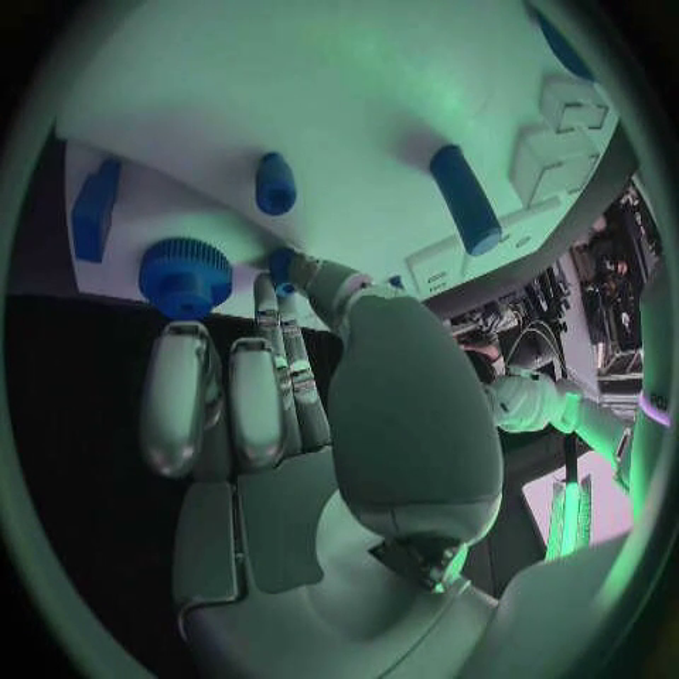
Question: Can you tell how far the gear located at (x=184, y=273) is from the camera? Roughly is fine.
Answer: Around 9 cm.

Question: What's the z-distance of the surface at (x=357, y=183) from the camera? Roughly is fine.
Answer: Around 7 cm.

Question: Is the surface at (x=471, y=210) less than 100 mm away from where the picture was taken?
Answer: Yes.

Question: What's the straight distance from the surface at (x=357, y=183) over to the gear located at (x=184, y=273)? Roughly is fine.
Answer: Around 10 cm.

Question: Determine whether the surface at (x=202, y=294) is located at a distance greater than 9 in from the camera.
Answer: No.

